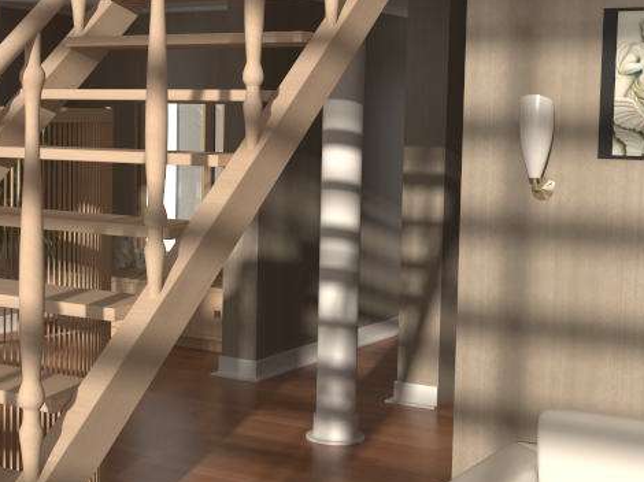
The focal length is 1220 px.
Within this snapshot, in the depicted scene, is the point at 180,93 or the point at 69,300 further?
the point at 180,93

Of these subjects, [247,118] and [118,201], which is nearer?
[247,118]

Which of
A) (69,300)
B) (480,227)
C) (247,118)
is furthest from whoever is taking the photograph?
(480,227)

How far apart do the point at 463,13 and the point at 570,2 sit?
2825 millimetres

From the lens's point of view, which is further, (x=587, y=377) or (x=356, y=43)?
(x=587, y=377)

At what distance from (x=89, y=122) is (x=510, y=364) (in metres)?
1.69

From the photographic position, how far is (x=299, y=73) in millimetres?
3325

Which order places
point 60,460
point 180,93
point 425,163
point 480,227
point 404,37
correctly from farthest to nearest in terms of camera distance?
point 404,37 > point 425,163 > point 480,227 > point 180,93 > point 60,460

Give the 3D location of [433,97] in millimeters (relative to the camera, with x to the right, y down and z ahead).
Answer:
(616, -796, 6793)

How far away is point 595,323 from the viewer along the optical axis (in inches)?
163

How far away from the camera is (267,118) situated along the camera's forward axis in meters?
3.21

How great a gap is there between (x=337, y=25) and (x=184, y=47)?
560 millimetres

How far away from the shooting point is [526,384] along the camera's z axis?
428cm

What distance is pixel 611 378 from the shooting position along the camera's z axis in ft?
13.6

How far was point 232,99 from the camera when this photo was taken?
328 cm

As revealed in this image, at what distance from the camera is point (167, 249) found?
355 inches

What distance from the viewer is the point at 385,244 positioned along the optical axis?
29.6ft

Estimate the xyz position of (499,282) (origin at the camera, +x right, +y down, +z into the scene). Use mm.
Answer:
(615, 145, 4298)

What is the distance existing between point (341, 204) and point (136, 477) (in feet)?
5.42

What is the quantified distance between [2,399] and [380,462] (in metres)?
3.39

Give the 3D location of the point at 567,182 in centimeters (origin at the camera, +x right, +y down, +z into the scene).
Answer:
(82, -20, 415)

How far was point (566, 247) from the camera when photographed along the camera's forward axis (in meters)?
4.17

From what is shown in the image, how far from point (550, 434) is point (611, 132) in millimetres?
1018
